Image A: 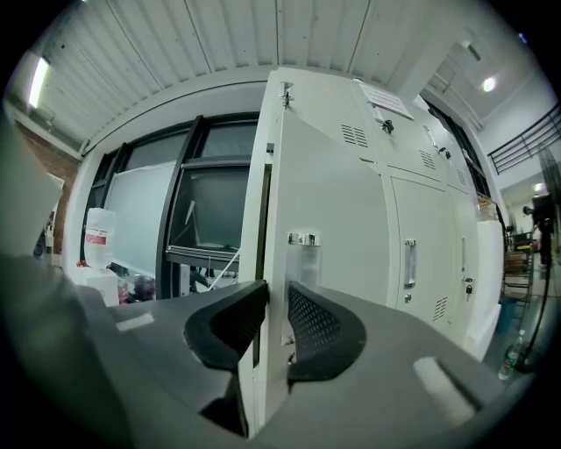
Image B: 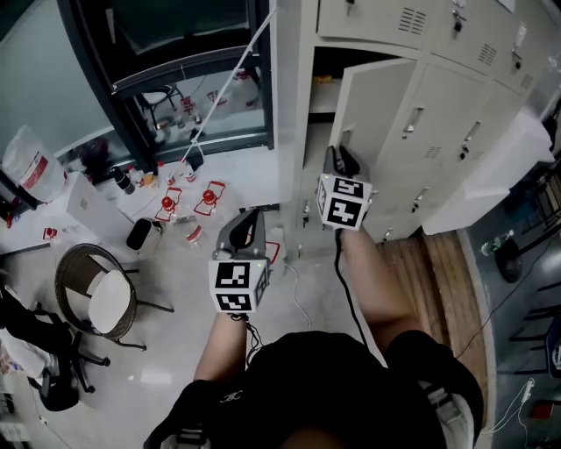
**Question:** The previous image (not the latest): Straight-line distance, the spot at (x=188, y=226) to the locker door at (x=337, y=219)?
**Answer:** 131.5 centimetres

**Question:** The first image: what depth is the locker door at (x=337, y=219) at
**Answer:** 14.8 centimetres

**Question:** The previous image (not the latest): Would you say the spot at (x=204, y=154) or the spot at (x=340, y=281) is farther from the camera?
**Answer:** the spot at (x=204, y=154)

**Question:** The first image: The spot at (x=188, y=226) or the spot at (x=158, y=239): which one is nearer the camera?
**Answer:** the spot at (x=158, y=239)

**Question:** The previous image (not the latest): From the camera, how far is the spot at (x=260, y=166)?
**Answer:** 25.7 centimetres

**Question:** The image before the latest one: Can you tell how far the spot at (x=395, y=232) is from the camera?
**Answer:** 22.8 centimetres

